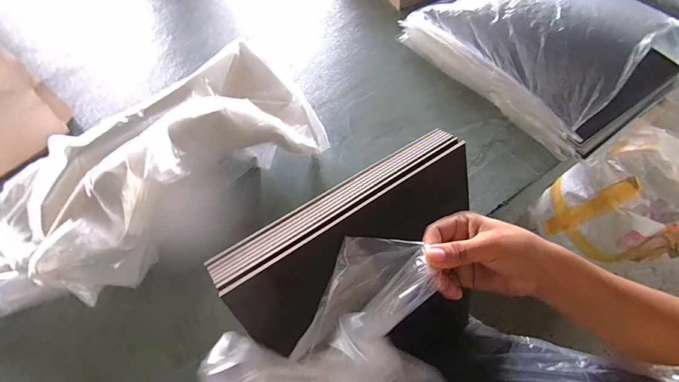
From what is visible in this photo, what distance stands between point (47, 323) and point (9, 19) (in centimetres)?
78.9

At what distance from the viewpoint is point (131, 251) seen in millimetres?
430

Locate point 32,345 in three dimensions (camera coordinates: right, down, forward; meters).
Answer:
(-0.357, 0.180, 0.457)

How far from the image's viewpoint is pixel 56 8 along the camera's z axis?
0.94m

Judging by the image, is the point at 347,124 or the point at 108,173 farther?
the point at 347,124

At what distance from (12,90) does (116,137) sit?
1.343ft

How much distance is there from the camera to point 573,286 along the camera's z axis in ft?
0.96

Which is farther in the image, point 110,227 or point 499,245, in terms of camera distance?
point 110,227

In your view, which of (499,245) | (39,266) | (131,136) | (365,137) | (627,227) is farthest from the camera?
(627,227)

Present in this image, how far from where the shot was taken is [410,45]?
68.0cm

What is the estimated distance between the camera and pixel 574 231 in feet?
3.45

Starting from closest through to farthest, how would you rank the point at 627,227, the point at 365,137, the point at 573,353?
1. the point at 573,353
2. the point at 365,137
3. the point at 627,227

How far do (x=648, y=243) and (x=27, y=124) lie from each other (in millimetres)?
1385

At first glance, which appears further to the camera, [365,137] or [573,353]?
[365,137]

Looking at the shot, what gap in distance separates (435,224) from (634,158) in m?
1.10

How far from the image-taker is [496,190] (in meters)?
0.52

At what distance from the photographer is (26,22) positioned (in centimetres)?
87.8

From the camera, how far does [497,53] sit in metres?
0.57

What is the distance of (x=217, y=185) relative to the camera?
52.4 cm

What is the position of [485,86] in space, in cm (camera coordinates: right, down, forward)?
(24.5, -17.4, 59.7)

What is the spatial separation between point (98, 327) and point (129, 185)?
0.632 feet

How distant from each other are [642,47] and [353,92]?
415 mm

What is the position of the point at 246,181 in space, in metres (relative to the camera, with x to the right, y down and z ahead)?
(-0.133, -0.015, 0.541)
